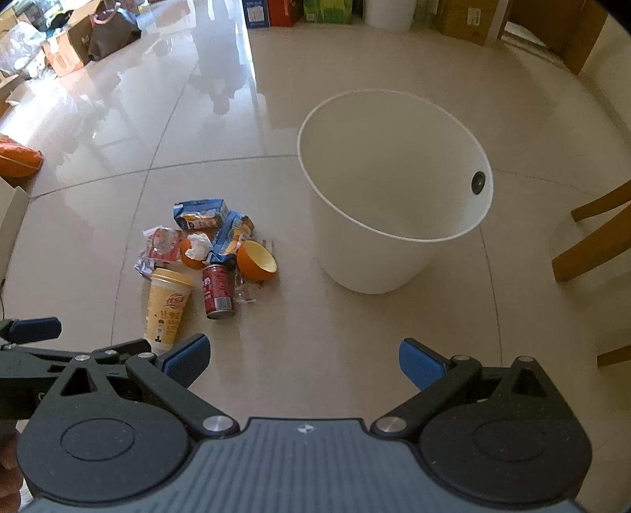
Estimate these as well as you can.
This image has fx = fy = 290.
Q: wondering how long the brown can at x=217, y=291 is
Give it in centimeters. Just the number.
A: 9.9
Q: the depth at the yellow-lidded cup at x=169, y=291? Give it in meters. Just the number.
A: 0.465
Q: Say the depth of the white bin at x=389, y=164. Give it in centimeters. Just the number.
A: 43.8
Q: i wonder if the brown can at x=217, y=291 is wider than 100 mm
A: No
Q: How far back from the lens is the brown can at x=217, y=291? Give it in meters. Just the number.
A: 0.491
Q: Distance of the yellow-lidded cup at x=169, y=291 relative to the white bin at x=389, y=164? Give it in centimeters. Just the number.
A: 43.0
